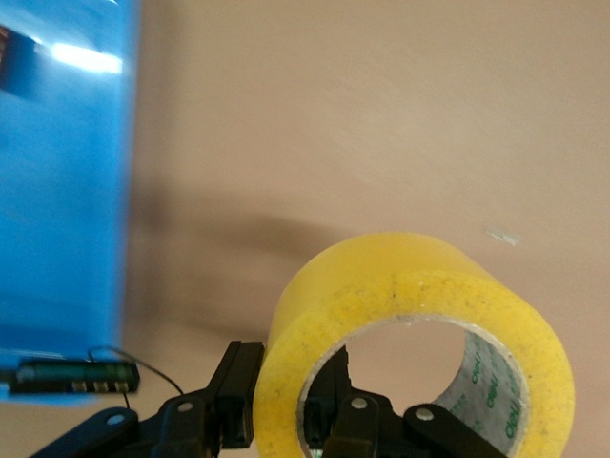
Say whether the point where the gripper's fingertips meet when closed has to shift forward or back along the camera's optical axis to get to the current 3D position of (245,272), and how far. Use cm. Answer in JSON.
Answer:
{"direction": "forward", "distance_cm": 13.8}

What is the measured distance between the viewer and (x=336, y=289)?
4.39 inches

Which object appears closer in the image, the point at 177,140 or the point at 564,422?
the point at 564,422

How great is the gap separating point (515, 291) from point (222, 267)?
0.826 ft

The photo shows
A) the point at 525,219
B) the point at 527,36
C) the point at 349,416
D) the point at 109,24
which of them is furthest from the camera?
the point at 525,219

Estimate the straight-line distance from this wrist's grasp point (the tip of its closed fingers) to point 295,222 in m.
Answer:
0.15

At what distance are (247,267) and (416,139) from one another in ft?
0.55

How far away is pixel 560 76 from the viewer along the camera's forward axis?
284 mm

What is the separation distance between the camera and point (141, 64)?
0.27 meters

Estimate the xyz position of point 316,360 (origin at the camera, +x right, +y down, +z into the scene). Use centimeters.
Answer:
(0.3, 3.9, 11.4)

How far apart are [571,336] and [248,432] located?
0.33 meters

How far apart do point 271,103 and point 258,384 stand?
0.22 m

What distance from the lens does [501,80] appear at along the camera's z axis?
0.28 metres

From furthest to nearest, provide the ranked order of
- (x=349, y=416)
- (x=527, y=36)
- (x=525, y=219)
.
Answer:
(x=525, y=219)
(x=527, y=36)
(x=349, y=416)

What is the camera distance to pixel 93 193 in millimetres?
280

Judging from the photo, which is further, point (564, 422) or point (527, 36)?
point (527, 36)

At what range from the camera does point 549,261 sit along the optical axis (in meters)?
0.32

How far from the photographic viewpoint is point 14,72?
10.25 inches

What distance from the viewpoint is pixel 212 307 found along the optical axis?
30.7 cm

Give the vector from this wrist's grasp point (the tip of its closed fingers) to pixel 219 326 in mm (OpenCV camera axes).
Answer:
(-64, 17, 147)

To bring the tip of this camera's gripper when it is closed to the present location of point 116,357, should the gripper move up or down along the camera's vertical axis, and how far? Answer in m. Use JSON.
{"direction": "down", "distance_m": 0.042}

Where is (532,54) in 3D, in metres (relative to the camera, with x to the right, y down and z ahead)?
(0.172, -0.136, 0.280)

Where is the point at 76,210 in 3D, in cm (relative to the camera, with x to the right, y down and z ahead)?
(-17.8, -1.7, 28.2)

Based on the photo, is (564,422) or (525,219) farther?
(525,219)

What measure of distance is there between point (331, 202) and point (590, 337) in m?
0.27

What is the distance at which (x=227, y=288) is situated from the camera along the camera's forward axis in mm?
305

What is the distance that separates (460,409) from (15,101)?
34.2 centimetres
